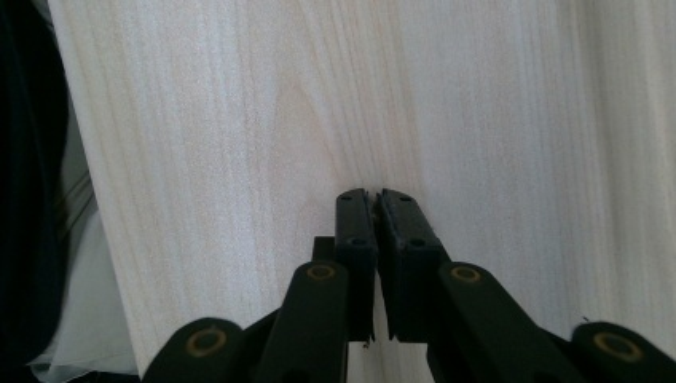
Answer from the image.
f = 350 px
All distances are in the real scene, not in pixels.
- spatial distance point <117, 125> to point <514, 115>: 12.4 cm
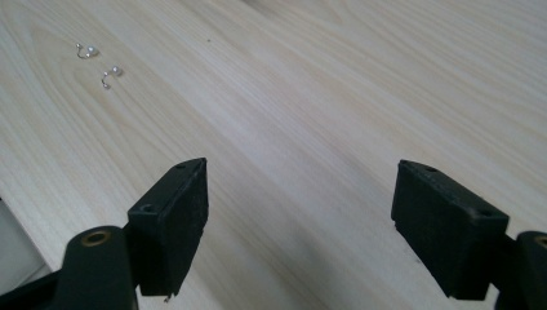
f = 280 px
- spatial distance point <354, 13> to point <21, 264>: 26.2 cm
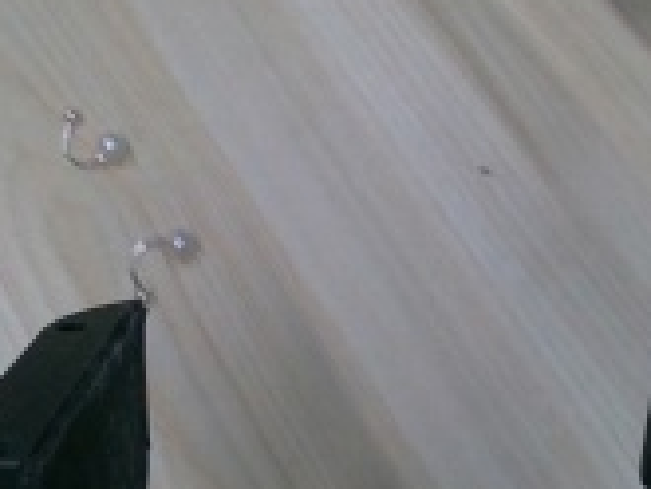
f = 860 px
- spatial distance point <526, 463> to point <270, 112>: 8.8 cm
